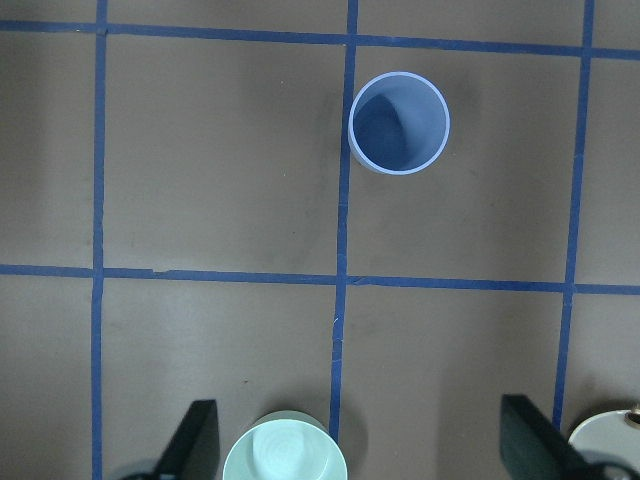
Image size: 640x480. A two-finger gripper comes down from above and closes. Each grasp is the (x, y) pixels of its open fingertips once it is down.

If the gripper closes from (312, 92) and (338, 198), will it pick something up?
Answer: No

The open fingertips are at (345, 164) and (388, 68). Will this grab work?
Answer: Yes

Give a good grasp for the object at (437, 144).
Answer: [[357, 87], [428, 170]]

